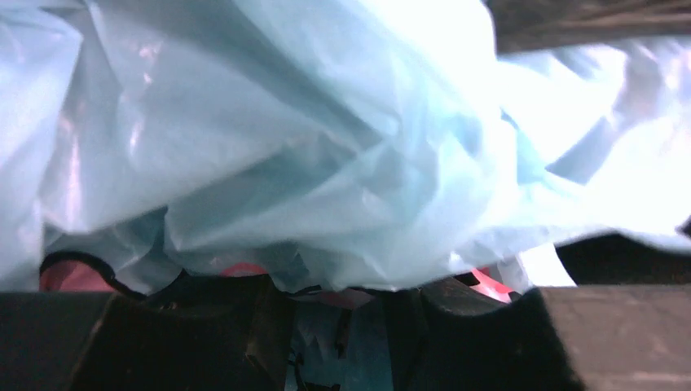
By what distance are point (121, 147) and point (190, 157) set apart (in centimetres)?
1.5

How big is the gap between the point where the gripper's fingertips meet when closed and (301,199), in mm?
74

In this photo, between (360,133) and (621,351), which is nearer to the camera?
(621,351)

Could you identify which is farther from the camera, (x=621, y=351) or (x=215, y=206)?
(x=215, y=206)

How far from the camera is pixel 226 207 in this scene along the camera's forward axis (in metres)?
0.08

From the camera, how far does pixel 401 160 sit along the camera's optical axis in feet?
0.25

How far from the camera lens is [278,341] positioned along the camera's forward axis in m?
0.10

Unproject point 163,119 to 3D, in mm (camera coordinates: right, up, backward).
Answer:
(-39, 16, -75)

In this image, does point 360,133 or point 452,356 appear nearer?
point 452,356

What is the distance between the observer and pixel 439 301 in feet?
0.24

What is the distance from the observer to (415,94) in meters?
0.07

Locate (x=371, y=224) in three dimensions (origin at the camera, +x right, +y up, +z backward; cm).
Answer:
(0.6, -0.6, -7.8)

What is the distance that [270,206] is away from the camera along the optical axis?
7.9 centimetres

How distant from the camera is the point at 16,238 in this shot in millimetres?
72

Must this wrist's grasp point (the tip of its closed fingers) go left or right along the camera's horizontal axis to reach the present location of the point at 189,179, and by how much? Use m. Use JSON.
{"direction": "left", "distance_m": 0.031}

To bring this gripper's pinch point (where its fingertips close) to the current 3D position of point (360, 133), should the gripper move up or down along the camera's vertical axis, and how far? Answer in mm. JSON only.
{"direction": "up", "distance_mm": 32}

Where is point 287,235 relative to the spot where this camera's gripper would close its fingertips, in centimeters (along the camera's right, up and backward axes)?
(-1.0, 1.0, 7.0)

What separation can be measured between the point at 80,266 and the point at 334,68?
0.250ft

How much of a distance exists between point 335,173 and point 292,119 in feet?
0.05

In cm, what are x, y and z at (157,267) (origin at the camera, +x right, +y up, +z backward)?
(-4.8, -1.8, -8.9)

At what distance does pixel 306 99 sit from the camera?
0.243ft

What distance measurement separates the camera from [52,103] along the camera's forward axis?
0.07 meters

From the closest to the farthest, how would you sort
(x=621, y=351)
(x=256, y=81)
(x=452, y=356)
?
1. (x=621, y=351)
2. (x=452, y=356)
3. (x=256, y=81)

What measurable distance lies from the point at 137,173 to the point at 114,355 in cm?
5.1

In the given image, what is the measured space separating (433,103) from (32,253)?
0.09m

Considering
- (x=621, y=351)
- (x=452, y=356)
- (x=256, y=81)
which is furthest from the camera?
(x=256, y=81)
